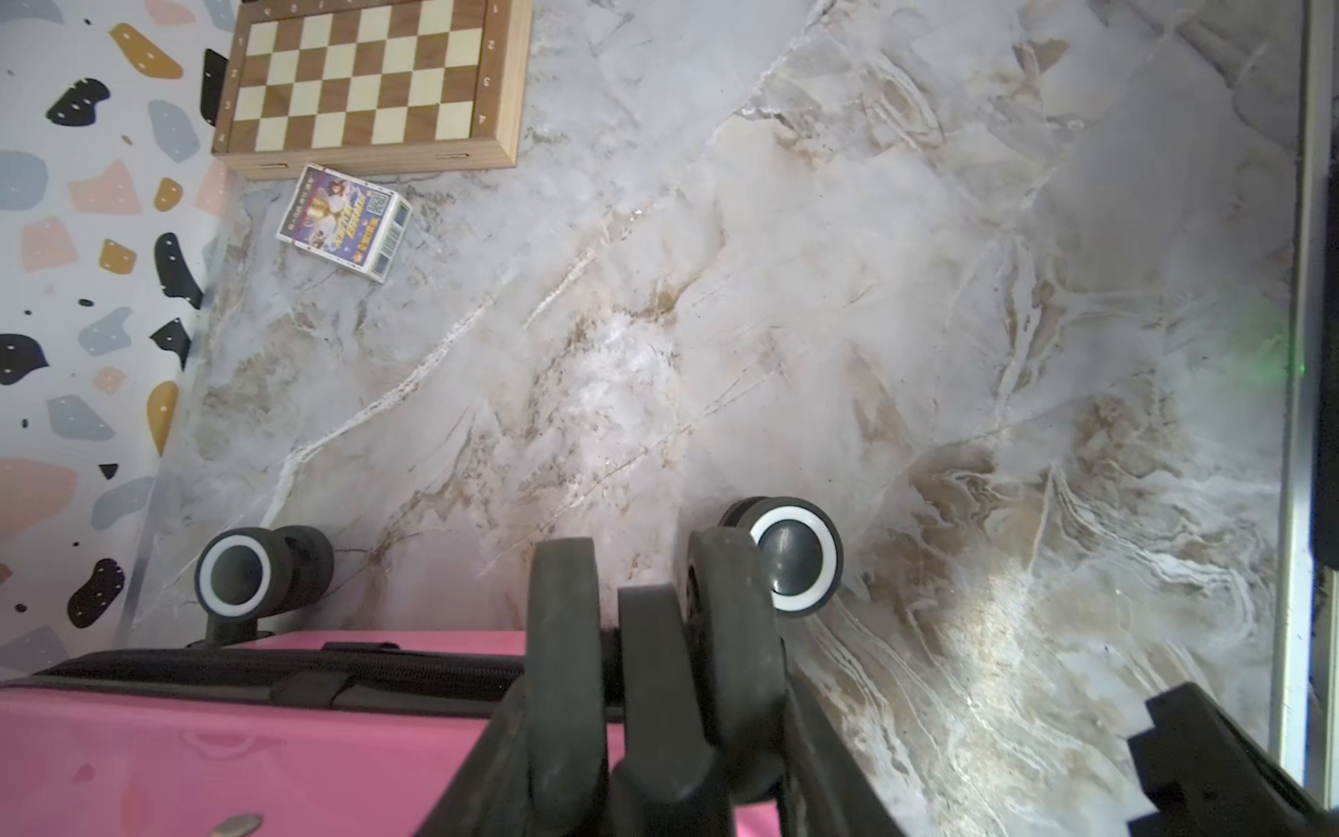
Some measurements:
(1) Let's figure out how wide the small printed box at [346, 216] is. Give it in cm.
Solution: Approximately 6 centimetres
